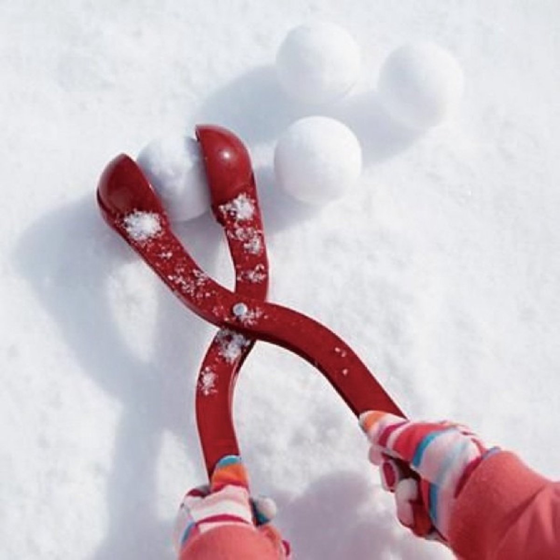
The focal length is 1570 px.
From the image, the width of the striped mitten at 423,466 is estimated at 10.1 cm.
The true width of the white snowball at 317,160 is 6.9 cm.
